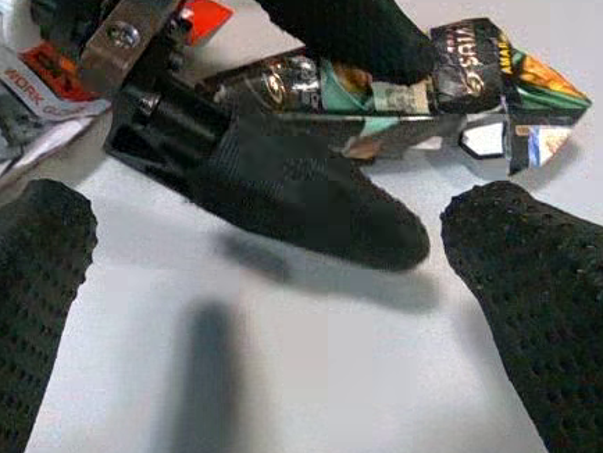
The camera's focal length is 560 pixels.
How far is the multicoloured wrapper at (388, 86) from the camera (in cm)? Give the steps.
True size ≈ 11.2 cm
Edges: (222, 72), (589, 103)
Apparent size = sqrt((589 - 222)^2 + (103 - 72)^2) = 368 px
Distance from the camera = focal length * true size / apparent size = 560 * 11.2 / 368 = 17.0 cm
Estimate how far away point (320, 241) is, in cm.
12.2
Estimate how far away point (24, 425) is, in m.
0.071
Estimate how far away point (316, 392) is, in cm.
14.3
